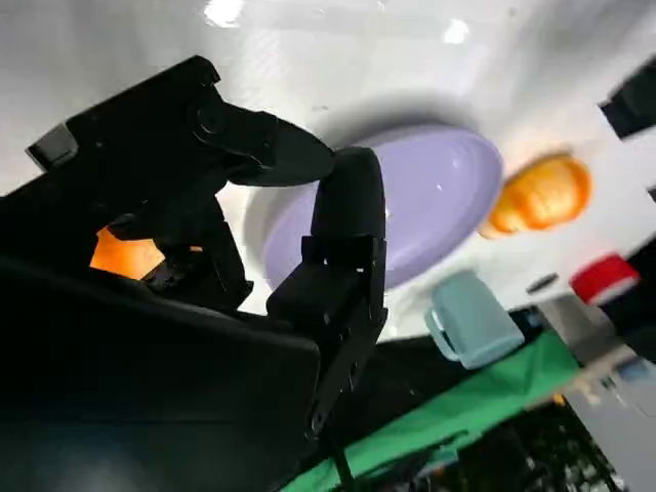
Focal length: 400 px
- Does point [263, 265] sit beyond the 21 centimeters mark from the camera? Write 1 for yes and 0 for no.
= 1
- Does point [100, 22] sit beyond the 20 centimeters mark from the camera? Write 1 for yes and 0 for no.
= 0
- Does point [573, 197] sit beyond the 60 centimeters mark from the camera? Write 1 for yes and 0 for no.
= 0
